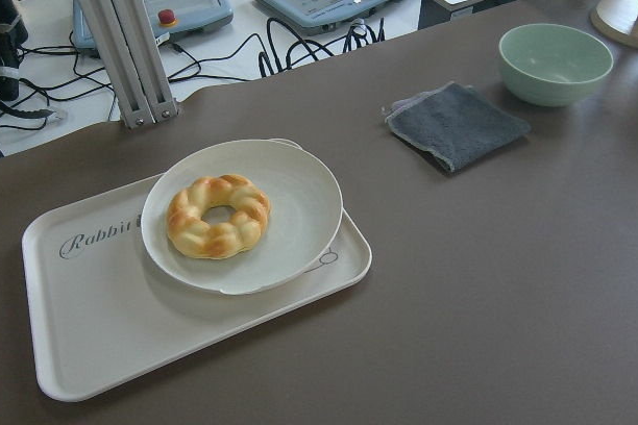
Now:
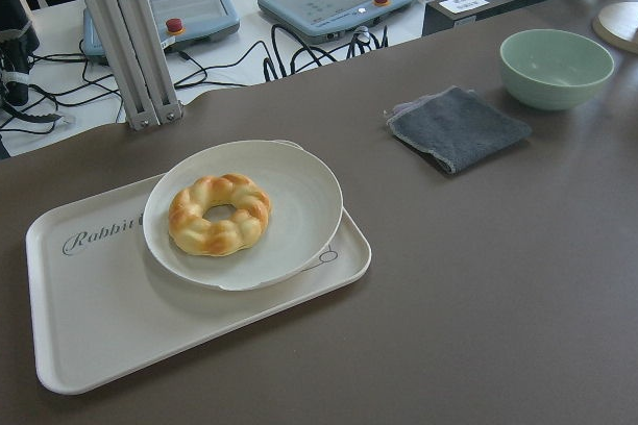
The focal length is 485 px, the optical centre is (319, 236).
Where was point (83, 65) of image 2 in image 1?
[74, 57]
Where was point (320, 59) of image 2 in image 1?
[316, 53]
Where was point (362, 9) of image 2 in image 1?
[357, 0]
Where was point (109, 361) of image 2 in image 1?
[111, 368]
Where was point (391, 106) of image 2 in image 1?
[389, 103]
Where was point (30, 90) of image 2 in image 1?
[20, 84]
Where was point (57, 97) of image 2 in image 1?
[48, 91]
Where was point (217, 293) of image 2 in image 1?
[217, 297]
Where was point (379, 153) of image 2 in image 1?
[378, 151]
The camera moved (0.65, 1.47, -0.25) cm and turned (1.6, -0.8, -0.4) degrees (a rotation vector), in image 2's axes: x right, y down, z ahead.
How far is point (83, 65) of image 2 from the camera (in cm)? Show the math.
Same point in image 1: (74, 57)
Lens distortion: small
Corrected for the turn = (74, 57) rotated by (-1.6, 0.8, 0.4) degrees = (86, 72)
Disparity in y = 72 − 65 = 7 px, too small to triangulate
Depth ≈ 92.8 cm
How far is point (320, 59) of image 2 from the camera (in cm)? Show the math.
Same point in image 1: (316, 53)
Lens distortion: small
Corrected for the turn = (316, 53) rotated by (-1.6, 0.8, 0.4) degrees = (324, 68)
Disparity in y = 68 − 59 = 9 px, too small to triangulate
Depth ≈ 86.3 cm
